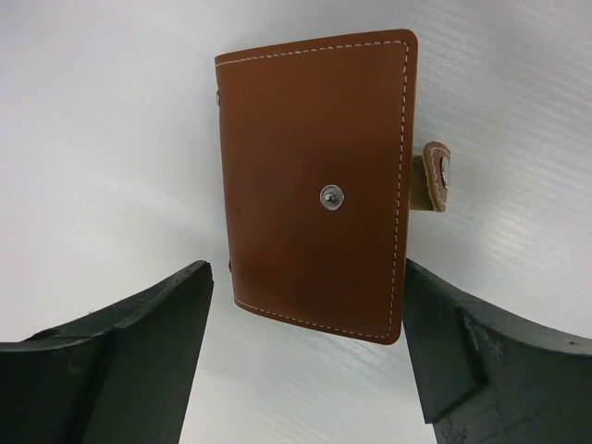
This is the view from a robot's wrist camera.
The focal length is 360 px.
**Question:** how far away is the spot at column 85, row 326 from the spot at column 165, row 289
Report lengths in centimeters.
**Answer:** It's about 2.9 cm.

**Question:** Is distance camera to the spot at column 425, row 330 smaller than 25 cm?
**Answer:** yes

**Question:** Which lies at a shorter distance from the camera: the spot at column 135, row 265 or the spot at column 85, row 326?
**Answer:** I'd say the spot at column 85, row 326.

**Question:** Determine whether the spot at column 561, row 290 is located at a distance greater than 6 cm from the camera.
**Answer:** yes

